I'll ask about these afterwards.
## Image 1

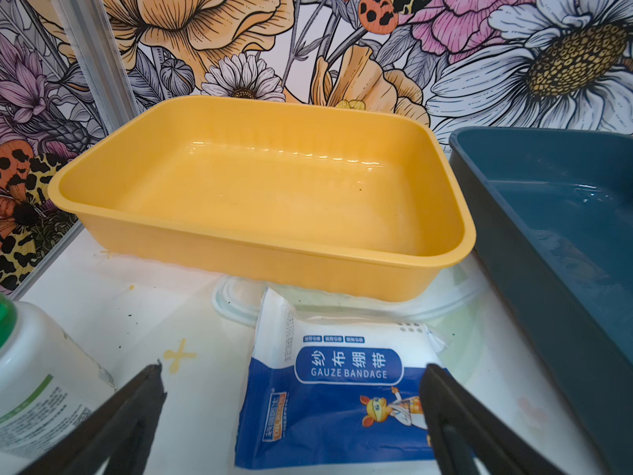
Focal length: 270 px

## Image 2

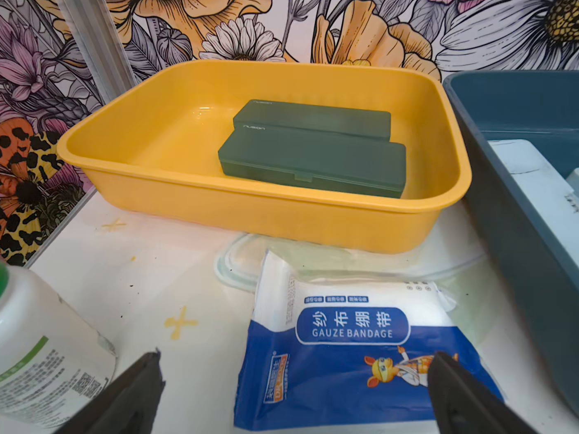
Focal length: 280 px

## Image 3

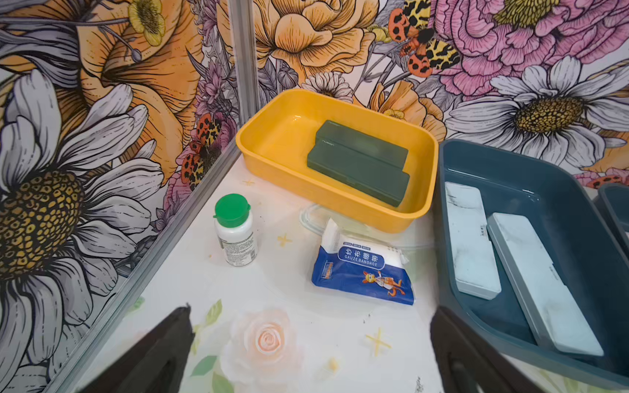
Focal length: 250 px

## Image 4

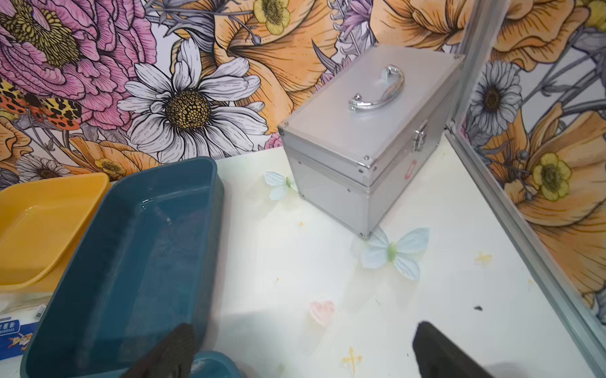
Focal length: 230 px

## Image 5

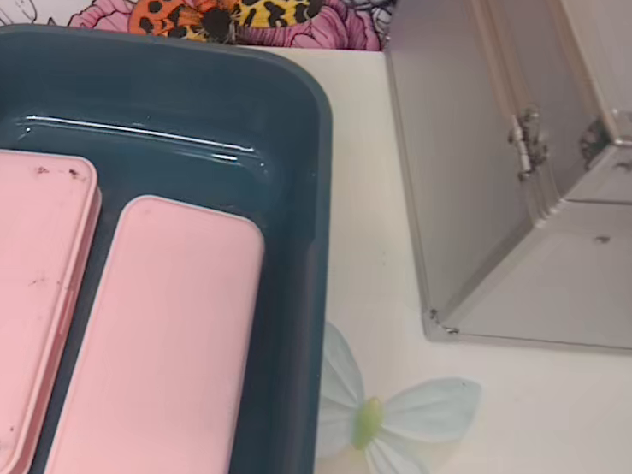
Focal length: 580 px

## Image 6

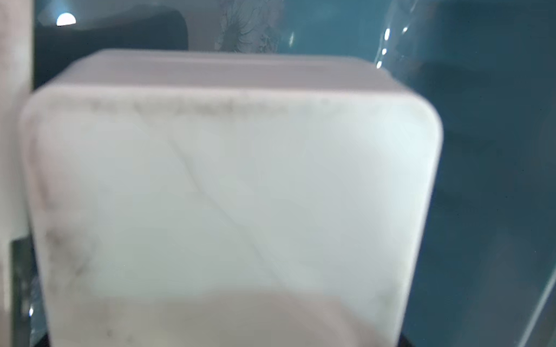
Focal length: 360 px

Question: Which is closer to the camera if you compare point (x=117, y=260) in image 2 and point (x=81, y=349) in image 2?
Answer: point (x=81, y=349) in image 2

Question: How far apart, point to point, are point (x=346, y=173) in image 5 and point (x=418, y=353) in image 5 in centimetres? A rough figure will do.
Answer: 13

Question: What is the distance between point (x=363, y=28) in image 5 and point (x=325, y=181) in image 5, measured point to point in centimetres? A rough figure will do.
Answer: 23

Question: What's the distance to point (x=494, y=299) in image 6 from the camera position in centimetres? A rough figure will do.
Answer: 14

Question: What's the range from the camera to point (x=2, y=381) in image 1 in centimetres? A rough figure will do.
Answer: 10

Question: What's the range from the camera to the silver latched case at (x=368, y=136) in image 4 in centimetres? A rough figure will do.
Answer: 29

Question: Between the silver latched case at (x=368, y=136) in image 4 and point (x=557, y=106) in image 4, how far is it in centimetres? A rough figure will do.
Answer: 25

